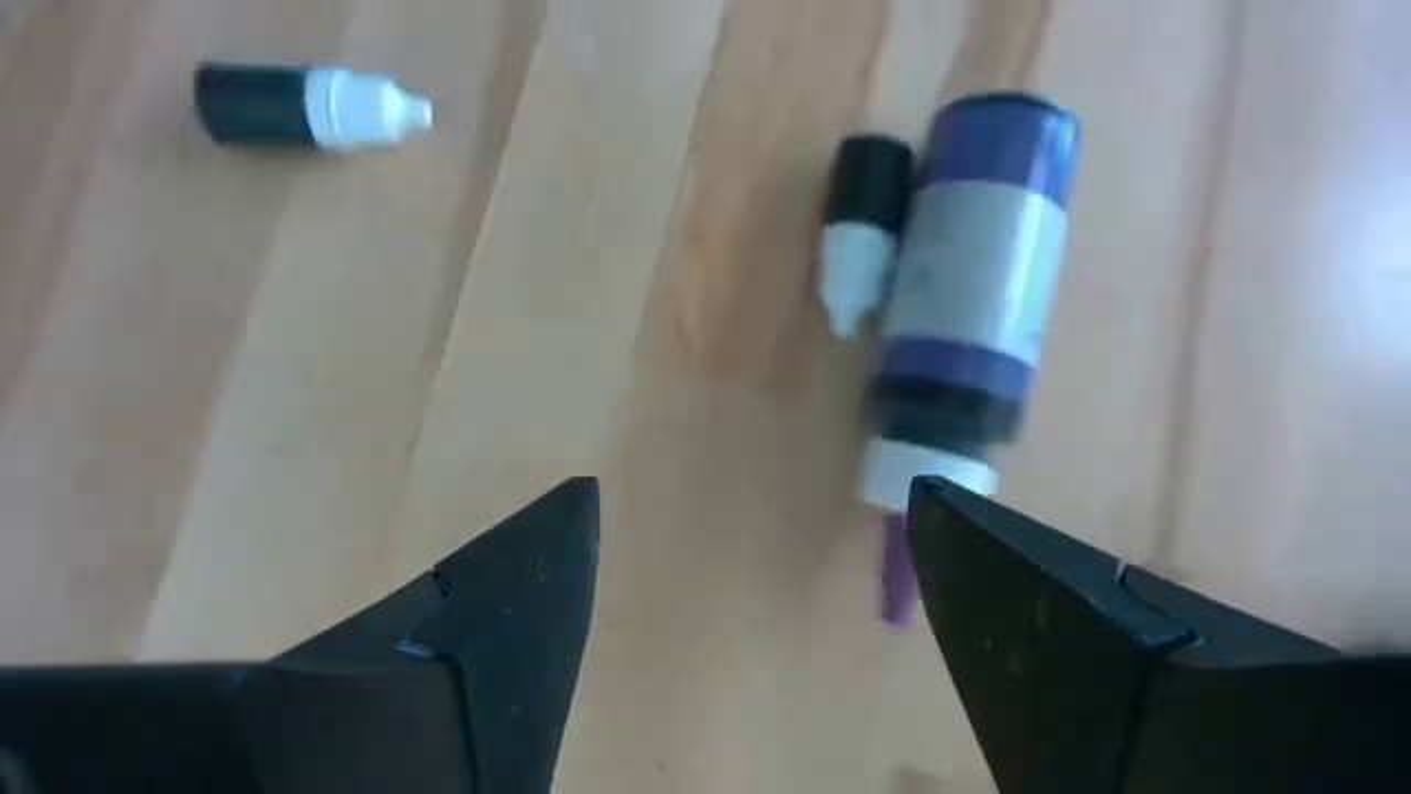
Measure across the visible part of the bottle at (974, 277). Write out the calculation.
Physical span ≈ 12.6 cm
Edge pixels: (894, 623), (1018, 92)
Span in the image = √((1018 − 894)² + (623 − 92)²) = 545 px
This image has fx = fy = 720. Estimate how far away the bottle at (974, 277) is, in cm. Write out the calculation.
Depth = focal length × physical span ÷ span in the image = 720 × 12.6 ÷ 545 = 16.6 cm
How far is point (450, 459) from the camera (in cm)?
17.6
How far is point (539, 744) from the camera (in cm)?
7.6
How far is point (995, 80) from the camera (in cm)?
20.0
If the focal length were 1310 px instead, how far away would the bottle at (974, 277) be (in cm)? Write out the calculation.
Depth = focal length × physical span ÷ span in the image = 1310 × 12.6 ÷ 545 = 30.3 cm
